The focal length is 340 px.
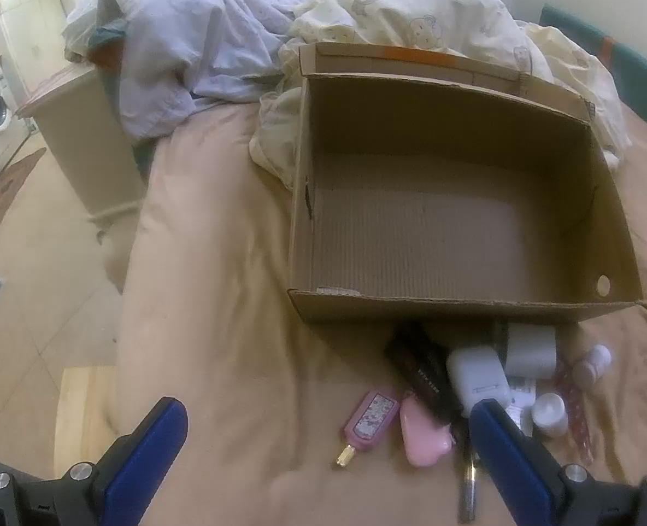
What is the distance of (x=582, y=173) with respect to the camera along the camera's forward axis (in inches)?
10.18

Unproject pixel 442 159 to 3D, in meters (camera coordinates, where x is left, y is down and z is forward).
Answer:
(-0.124, -0.112, 0.331)

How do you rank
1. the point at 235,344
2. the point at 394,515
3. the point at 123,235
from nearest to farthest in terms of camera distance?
the point at 394,515 < the point at 235,344 < the point at 123,235

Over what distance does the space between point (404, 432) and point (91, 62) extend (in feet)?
1.891

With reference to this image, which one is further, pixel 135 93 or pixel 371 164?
pixel 135 93

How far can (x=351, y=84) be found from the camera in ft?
0.814

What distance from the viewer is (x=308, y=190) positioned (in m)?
0.253

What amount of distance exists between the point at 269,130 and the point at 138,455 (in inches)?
15.03

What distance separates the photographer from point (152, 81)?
388 millimetres

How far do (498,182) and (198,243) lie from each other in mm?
323

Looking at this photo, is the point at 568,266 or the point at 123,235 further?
the point at 123,235

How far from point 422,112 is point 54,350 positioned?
3.537ft

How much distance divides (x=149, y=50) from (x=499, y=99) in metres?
0.426

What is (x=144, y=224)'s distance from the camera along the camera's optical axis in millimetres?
354

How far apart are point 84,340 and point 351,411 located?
895 mm

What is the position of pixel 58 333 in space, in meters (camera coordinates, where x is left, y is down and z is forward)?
(0.810, 0.186, 0.779)

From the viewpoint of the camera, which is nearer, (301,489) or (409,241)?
(301,489)

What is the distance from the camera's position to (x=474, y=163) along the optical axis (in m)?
0.332

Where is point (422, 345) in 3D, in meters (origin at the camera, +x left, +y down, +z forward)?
(-0.077, 0.062, 0.246)

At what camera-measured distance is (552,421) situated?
176mm

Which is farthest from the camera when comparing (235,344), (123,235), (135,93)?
(123,235)

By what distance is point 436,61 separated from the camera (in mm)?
373

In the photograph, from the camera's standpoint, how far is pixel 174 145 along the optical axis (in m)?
0.446
